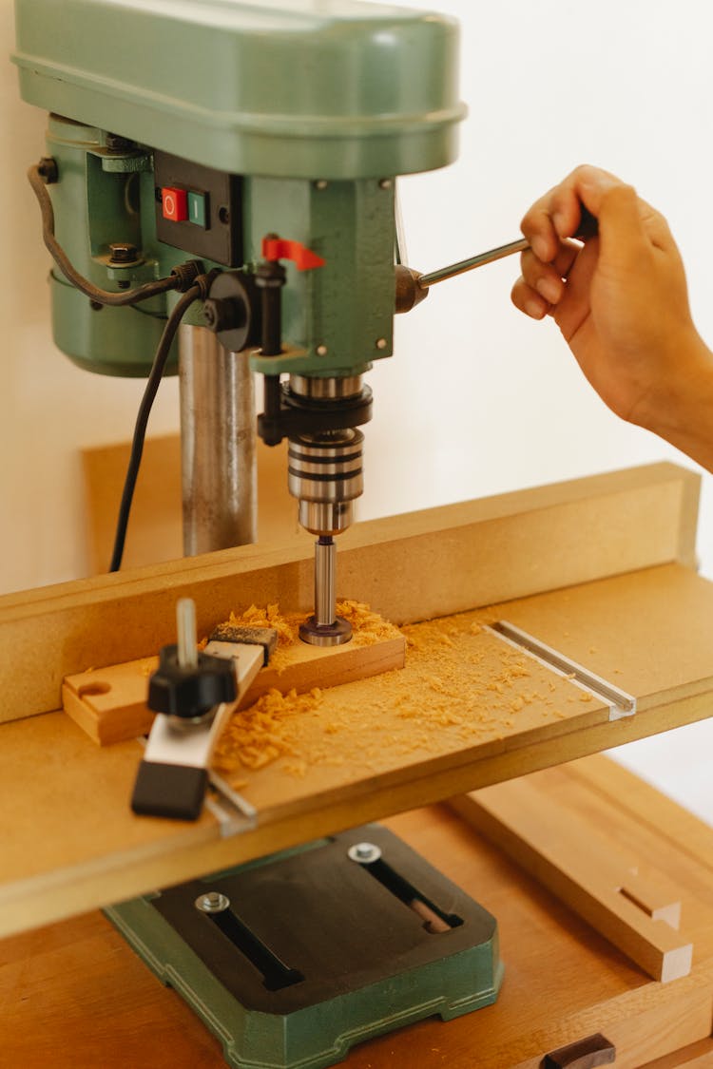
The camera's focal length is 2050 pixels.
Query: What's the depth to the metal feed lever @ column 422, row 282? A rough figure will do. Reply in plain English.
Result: It's about 1.2 m away.
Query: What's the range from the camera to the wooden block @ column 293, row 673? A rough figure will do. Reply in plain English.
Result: Estimated at 1.2 m.
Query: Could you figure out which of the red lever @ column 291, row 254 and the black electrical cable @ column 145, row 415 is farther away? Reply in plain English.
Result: The farther one is the black electrical cable.
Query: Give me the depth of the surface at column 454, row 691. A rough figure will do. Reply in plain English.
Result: That's 1.2 m.
